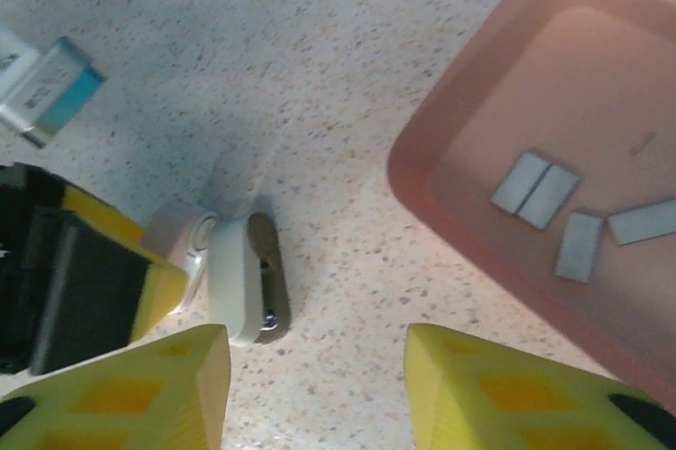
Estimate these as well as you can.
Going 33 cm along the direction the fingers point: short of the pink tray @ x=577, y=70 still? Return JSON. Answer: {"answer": false}
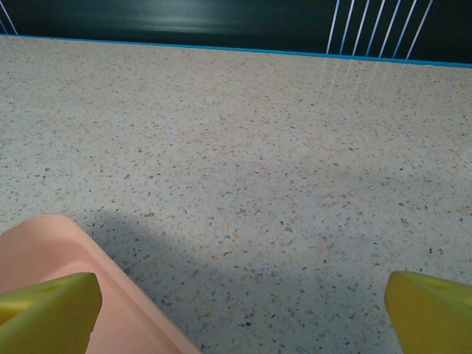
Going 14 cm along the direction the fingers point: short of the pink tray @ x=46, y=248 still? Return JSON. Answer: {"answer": false}
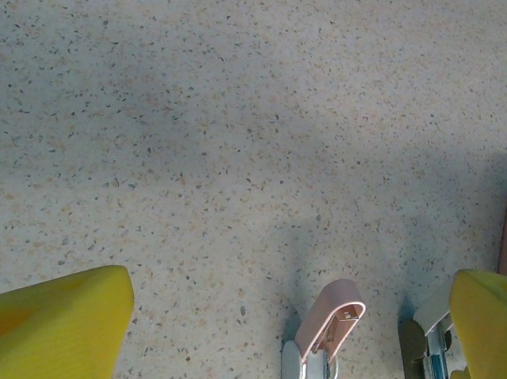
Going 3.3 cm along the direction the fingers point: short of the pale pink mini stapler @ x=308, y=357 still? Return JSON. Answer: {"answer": true}
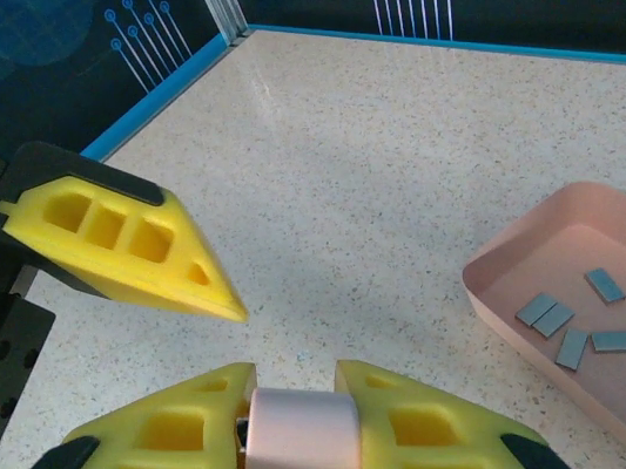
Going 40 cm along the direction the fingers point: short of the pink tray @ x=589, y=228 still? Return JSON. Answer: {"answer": false}
